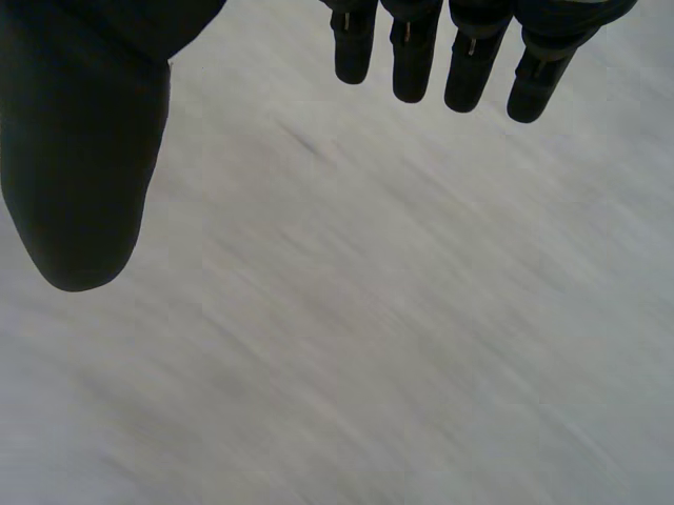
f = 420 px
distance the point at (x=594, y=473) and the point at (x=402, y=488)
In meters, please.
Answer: 0.295
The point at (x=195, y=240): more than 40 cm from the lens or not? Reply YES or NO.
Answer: YES
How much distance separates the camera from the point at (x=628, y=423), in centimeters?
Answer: 62.3
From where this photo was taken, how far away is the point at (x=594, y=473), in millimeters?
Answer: 597
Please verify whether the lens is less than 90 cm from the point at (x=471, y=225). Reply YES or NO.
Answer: YES
